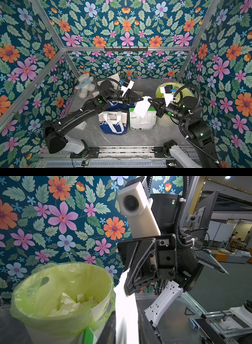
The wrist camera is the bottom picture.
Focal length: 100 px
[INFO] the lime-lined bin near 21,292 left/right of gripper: Left
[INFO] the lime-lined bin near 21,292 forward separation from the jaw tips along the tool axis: 0.133 meters
